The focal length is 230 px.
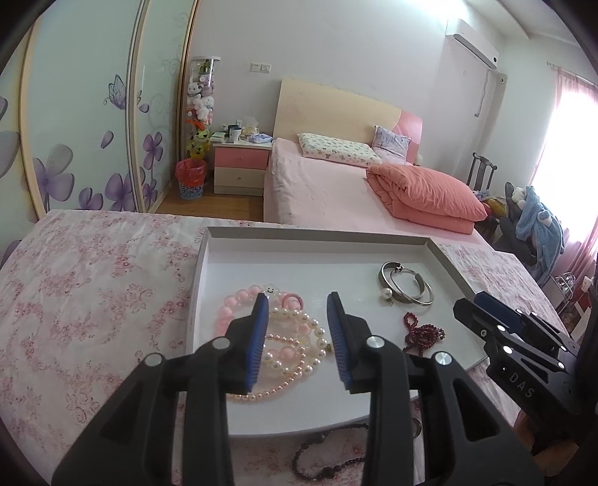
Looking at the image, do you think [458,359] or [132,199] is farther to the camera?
[132,199]

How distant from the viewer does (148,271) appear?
214 mm

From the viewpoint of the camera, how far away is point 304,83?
5.322ft

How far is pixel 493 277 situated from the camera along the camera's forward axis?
13.14 inches

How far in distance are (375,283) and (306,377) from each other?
0.147m

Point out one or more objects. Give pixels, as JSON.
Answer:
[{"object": "dark bead necklace", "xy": [321, 460]}]

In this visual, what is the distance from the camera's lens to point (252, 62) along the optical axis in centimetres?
148.5

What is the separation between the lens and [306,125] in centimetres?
184.0

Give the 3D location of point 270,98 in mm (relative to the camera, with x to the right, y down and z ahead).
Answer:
(-246, -1280, 1715)

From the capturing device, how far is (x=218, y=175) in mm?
1751

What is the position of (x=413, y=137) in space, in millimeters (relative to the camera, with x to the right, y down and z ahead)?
(1184, -1100, 1965)

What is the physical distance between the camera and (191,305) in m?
0.167

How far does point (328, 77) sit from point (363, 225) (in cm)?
154.5

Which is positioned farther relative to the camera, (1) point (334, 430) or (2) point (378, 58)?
(2) point (378, 58)

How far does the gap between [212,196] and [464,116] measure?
2.972 m

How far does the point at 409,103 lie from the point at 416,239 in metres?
2.297

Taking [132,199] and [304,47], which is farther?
[304,47]

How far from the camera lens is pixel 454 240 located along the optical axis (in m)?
1.096
